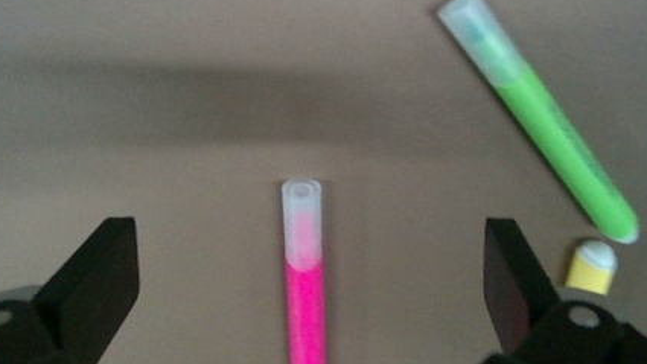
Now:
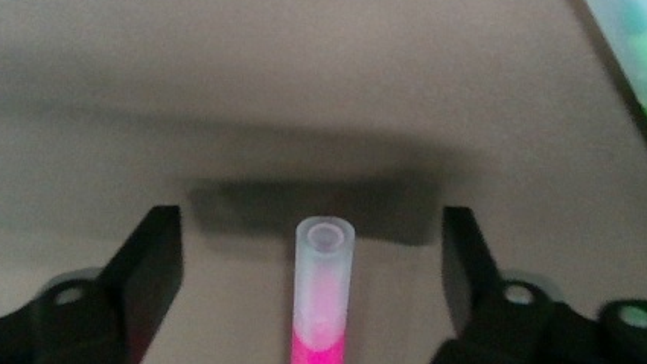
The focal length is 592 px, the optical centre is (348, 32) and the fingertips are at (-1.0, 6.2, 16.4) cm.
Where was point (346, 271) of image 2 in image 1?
[318, 211]
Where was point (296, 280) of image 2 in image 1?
[284, 220]
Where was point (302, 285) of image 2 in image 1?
[289, 223]
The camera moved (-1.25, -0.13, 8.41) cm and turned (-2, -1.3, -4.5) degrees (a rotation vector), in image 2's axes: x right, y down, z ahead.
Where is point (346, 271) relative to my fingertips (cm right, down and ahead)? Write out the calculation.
Match in image 1: (318, 211)
Lens distortion: small
Corrected for the turn = (318, 211) rotated by (2, 1.3, 4.5) degrees = (319, 186)
Shift in y = 186 - 271 = -85 px
Pixels from centre = 186 - 32 = 154 px
Depth = (focal length * move down - pixels from centre * move ahead) / shift = (592 * (-0.13) - 154 * 8.41) / (-85) = (-76.96 - 1295.14) / (-85) = -1372.1 / (-85) = 16.1 cm
Right of the camera = (x - centre x) * depth / focal length = (346 - 348) * 16.1 / 592 = -0.1 cm
Down from the camera = (y - centre y) * depth / focal length = (271 - 32) * 16.1 / 592 = 6.5 cm
Offset = (right, down, depth) - fingertips = (-0.1, 6.5, 16.1) - (-1.0, 6.2, 16.4) = (0.9, 0.3, -0.3) cm
Is that point where the fingertips would close? yes
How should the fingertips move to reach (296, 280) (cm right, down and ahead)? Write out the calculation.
Match in image 1: (284, 220)
Lens distortion: small
Corrected for the turn = (284, 220) rotated by (2, 1.3, 4.5) degrees = (285, 192)
Shift in y = 192 - 280 = -88 px
Pixels from centre = 192 - 32 = 160 px
Depth = (focal length * move down - pixels from centre * move ahead) / shift = (592 * (-0.13) - 160 * 8.41) / (-88) = (-76.96 - 1345.6) / (-88) = -1422.56 / (-88) = 16.2 cm
Right of the camera = (x - centre x) * depth / focal length = (296 - 348) * 16.2 / 592 = -1.4 cm
Down from the camera = (y - centre y) * depth / focal length = (280 - 32) * 16.2 / 592 = 6.8 cm
Offset = (right, down, depth) - fingertips = (-1.4, 6.8, 16.2) - (-1.0, 6.2, 16.4) = (-0.4, 0.6, -0.2) cm
Is that point where the fingertips would close? yes
